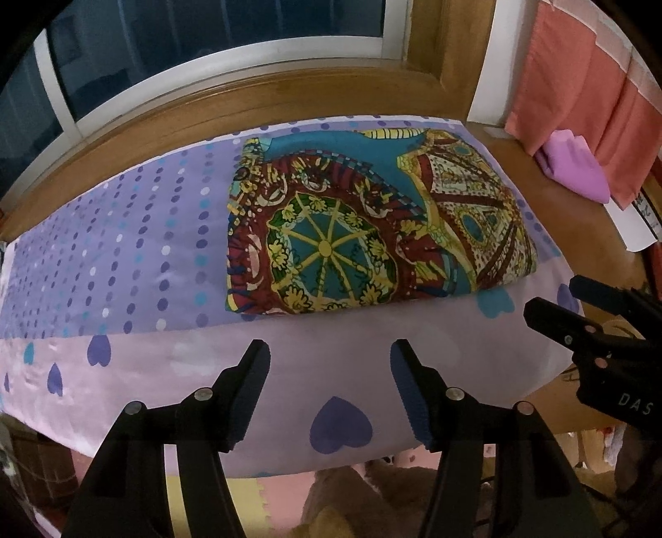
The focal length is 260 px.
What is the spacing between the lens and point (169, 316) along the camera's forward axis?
192mm

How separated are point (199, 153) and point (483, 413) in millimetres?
404

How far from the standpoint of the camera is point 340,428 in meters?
0.153

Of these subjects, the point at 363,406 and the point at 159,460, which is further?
the point at 363,406

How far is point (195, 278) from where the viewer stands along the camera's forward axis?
21.0cm

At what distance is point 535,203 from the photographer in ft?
0.896

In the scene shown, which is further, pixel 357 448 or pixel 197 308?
pixel 197 308

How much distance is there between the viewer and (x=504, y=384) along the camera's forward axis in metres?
0.160

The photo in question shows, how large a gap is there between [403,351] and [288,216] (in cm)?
14.0

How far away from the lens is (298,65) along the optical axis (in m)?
0.294

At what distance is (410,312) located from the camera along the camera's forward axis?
7.51 inches

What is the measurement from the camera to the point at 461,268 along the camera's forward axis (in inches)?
6.90

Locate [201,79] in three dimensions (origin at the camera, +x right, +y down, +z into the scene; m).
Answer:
(-0.220, -0.348, 0.295)

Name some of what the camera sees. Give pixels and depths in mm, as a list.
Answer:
- lilac sheet [123, 257]: 223 mm

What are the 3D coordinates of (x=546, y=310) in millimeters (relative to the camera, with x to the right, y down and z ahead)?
(123, 17, 103)

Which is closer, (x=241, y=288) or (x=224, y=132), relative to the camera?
(x=241, y=288)

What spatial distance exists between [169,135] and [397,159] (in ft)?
1.105

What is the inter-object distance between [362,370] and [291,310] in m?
0.067
